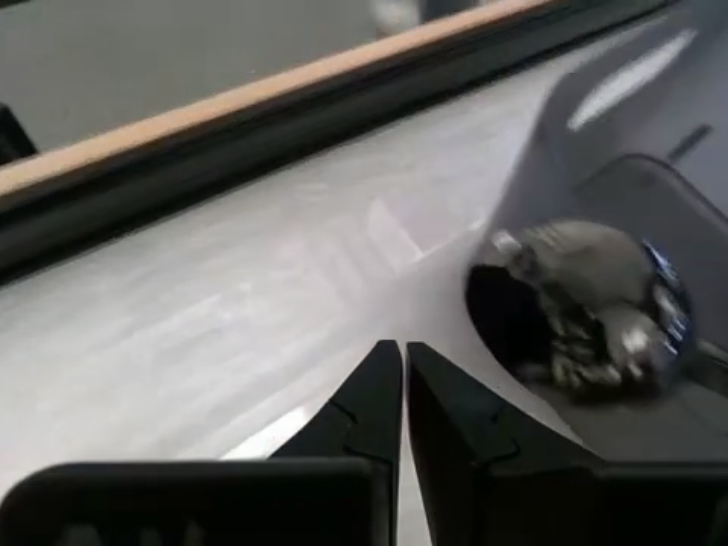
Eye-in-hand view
sensor-to-spot at pixel x=90, y=338 distance: 14.5 centimeters
the spot at pixel x=9, y=422 → the spot at pixel x=88, y=387 length: 2.1 centimeters
measured distance the spot at pixel x=351, y=163 to the spot at pixel x=346, y=69: 3.4 centimeters
measured depth of the spot at pixel x=431, y=199: 19.0 centimeters
less depth (the spot at pixel x=320, y=451 vs the spot at pixel x=351, y=163): The spot at pixel x=320, y=451
the spot at pixel x=9, y=422 camera range: 13.2 centimeters
further back: the spot at pixel x=346, y=69 or the spot at pixel x=88, y=387: The spot at pixel x=346, y=69
the spot at pixel x=431, y=199 / the spot at pixel x=320, y=451 distance: 14.3 centimeters
